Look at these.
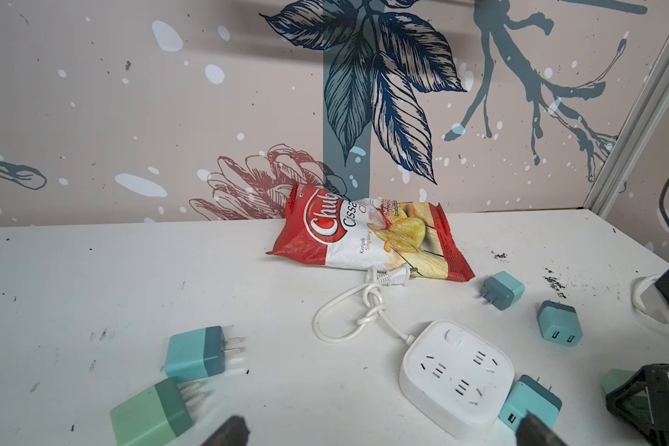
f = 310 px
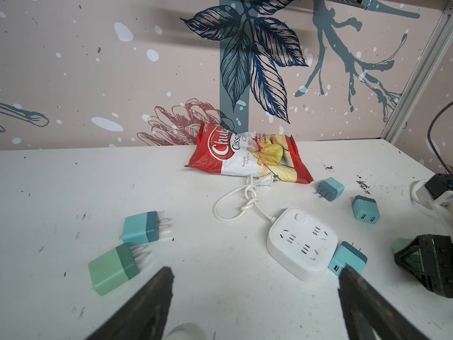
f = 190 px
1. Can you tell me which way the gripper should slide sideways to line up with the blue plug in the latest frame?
right
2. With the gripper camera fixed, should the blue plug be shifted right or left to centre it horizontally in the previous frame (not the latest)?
left
